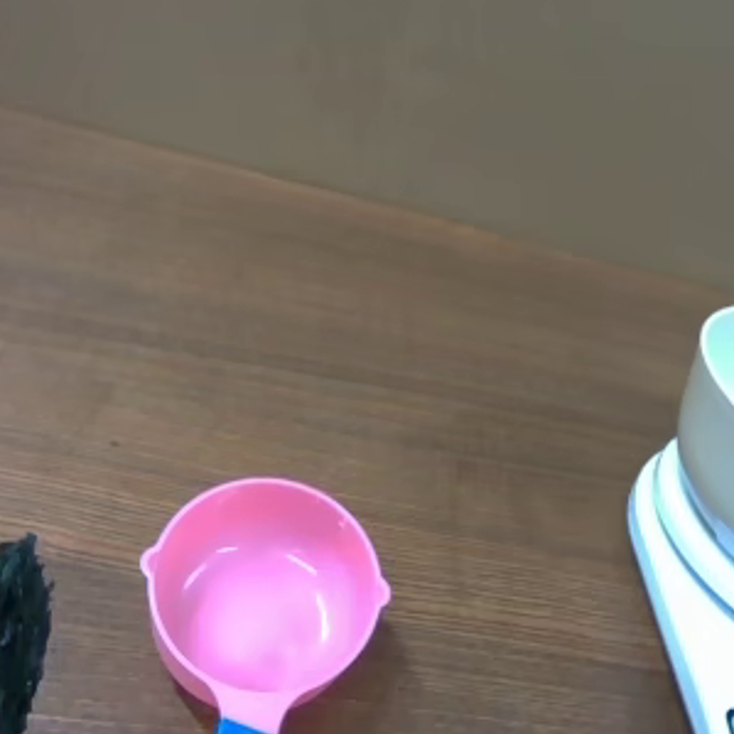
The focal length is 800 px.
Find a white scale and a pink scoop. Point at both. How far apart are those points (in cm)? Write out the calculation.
White scale: pixel (715, 610), depth ≈ 31.5 cm
Pink scoop: pixel (268, 590), depth ≈ 27.8 cm
Gap in the image plane ≈ 17.1 cm
Depth gap = 31.5 - 27.8 = 3.7 cm
Straight-line distance = √(gap in the image plane² + depth gap²) = √(17.1² + 3.7²) = 17.5 cm
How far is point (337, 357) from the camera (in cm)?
43.0
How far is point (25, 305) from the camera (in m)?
0.390
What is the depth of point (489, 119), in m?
0.594
